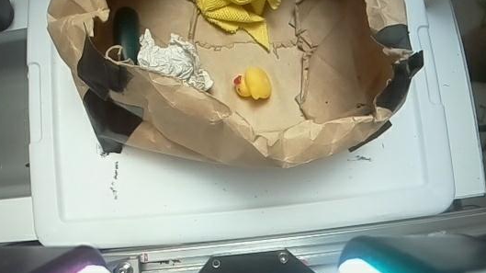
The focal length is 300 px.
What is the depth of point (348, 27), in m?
0.29
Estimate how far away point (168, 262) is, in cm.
27.8
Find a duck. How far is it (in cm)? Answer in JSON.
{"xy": [253, 85], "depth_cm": 27.1}
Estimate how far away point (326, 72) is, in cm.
28.9
